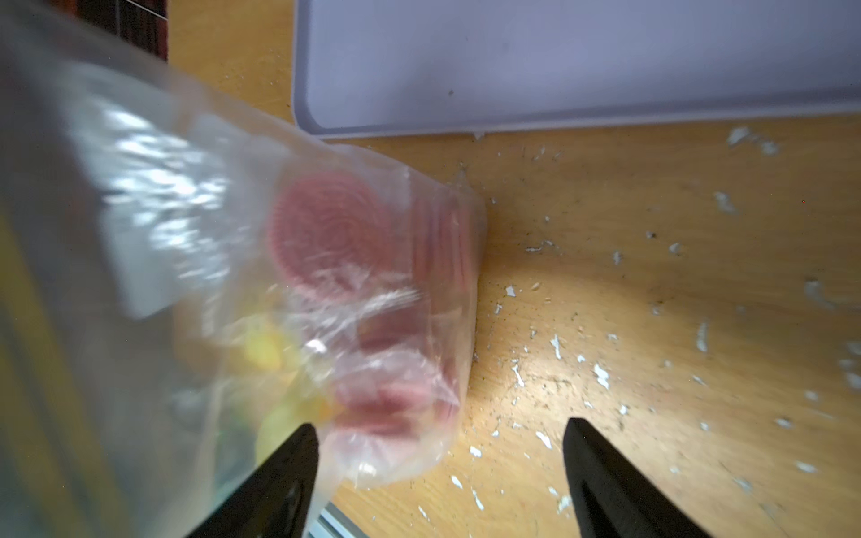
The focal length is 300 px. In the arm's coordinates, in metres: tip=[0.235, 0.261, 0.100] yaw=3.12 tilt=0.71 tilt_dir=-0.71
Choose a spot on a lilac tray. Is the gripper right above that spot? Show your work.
Lilac tray: at (402, 66)
Going straight down, the gripper lands at: (529, 356)
Error right in the image ≈ -0.089 m
Error up in the image ≈ 0.178 m
Image right, in the arm's axes = (cos(yaw), sin(yaw)) = (cos(3.12), sin(3.12)) = (-1.000, 0.022)
Image up, in the arm's axes = (-sin(yaw), cos(yaw)) = (-0.022, -1.000)
Move = error right × image right + error up × image up = -0.089 × (-1.000, 0.022) + 0.178 × (-0.022, -1.000) = (0.085, -0.180) m
Goal = tip + move = (0.235, 0.261) + (0.085, -0.180) = (0.320, 0.081) m
Distance to move = √(0.085² + (-0.180)²) = 0.199 m
Lined up (within 0.02 m)? 0.199 ≥ 0.02, so no
